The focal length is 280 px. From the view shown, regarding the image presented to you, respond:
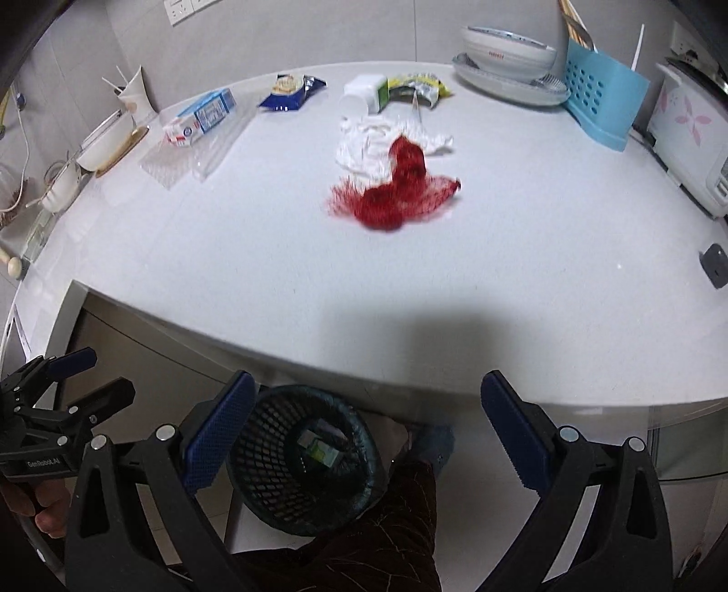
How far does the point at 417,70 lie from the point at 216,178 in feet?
1.241

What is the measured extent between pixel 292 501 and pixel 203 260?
0.520m

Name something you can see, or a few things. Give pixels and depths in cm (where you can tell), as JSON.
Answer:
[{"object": "yellow-green wrapper", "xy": [417, 88], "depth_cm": 25.9}, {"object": "red net", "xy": [396, 191]}, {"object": "crumpled white tissue", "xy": [364, 141], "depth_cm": 22.6}, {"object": "counter", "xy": [227, 254], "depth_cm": 19.6}, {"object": "blue rack", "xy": [604, 101]}]

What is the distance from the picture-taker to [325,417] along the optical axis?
0.627 m

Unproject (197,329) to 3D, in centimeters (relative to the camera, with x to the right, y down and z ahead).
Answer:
(-12.1, 2.3, 16.9)

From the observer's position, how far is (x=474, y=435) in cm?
80.8

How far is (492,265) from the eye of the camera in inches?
6.70

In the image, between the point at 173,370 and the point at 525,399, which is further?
the point at 173,370

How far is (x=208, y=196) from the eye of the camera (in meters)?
0.238

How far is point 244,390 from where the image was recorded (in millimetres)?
95

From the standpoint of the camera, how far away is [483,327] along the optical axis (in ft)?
0.498

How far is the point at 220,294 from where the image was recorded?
0.590ft

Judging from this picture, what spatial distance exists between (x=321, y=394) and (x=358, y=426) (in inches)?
3.23

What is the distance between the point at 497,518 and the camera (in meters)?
0.651

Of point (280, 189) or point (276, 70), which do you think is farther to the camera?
point (276, 70)

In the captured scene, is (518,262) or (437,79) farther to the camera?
(437,79)

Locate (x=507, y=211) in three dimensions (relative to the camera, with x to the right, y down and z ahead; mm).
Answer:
(105, -65, 191)

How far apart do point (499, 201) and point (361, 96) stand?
0.182 meters
